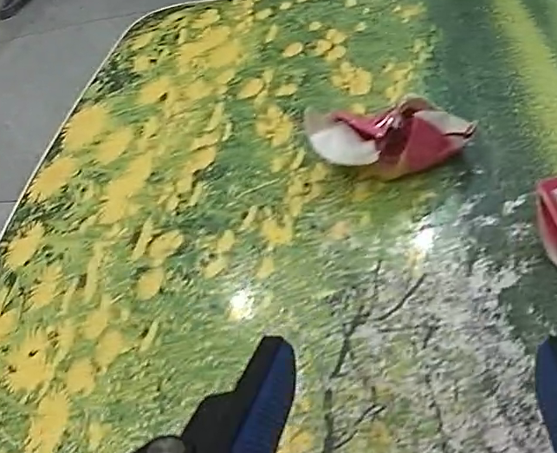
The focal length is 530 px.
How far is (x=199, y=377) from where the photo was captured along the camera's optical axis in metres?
0.19

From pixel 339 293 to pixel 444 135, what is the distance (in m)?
0.08

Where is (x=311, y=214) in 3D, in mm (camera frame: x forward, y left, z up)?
(227, -14, 5)

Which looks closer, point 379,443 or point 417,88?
point 379,443

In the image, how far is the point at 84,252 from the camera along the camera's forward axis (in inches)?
9.39

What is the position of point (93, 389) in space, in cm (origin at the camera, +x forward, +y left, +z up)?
(19.1, 7.4, -6.1)

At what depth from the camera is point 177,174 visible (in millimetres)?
260

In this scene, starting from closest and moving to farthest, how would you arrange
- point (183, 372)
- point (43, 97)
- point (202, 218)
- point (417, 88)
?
point (183, 372) < point (202, 218) < point (417, 88) < point (43, 97)

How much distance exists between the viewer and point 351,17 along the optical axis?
334mm

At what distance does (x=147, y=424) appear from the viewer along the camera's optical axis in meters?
0.18

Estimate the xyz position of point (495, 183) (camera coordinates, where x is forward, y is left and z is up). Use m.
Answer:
(0.217, -0.093, 0.019)

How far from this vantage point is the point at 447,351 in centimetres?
17.3

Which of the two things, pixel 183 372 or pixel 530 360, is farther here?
pixel 183 372

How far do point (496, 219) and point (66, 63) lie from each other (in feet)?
4.82

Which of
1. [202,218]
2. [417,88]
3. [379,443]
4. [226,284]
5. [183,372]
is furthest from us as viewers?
[417,88]

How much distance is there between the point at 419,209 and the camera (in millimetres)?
216

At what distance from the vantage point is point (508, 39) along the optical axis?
0.29 meters

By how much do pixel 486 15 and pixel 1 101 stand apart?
1417 millimetres

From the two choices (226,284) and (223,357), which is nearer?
(223,357)

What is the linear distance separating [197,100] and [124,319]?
0.14 meters

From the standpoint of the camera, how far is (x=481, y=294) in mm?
184

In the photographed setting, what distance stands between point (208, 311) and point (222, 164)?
8.3cm

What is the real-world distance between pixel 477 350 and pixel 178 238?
0.13 m
